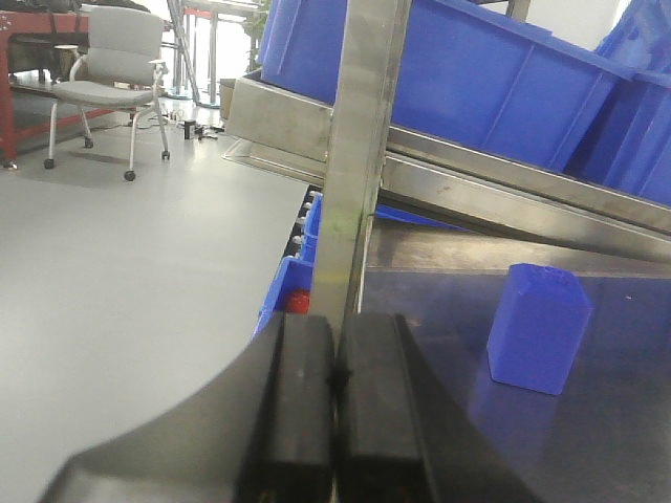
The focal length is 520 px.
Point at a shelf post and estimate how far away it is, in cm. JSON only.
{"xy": [358, 157], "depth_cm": 57.7}
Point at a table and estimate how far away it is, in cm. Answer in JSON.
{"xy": [629, 445], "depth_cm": 29.8}
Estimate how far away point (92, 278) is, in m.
1.82
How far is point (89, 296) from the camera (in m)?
1.71
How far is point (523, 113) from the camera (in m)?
0.68
